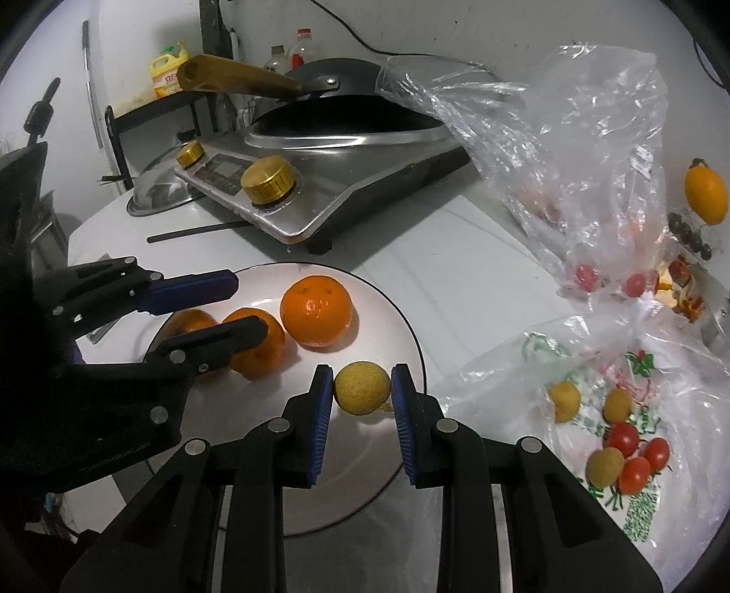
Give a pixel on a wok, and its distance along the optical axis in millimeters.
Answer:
[338, 119], 281 millimeters

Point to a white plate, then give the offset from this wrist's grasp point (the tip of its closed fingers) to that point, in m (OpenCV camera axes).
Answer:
(402, 329), offset (0.023, -0.018, 0.032)

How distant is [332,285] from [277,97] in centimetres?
26.6

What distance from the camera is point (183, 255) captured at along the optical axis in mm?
273

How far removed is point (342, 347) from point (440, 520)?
124mm

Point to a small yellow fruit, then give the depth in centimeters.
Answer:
[363, 388], 11.6 centimeters

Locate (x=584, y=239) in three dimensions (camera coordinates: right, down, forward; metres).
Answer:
(0.210, -0.055, 0.198)

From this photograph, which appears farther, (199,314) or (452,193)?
(452,193)

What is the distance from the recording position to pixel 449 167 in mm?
348

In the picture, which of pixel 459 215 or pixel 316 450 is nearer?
pixel 316 450

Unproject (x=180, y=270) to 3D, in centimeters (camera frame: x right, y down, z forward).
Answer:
(-19.1, -2.9, 25.4)

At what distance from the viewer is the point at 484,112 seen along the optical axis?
275 millimetres

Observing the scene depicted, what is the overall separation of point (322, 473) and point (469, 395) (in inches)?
3.81

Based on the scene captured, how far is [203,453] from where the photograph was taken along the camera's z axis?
0.06 metres

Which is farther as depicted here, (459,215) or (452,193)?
(452,193)

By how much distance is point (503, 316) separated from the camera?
206mm

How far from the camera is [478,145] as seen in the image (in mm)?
262

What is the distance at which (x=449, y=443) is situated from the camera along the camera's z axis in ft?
0.23

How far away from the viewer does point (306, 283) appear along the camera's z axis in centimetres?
16.7

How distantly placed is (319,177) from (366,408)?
0.17 m
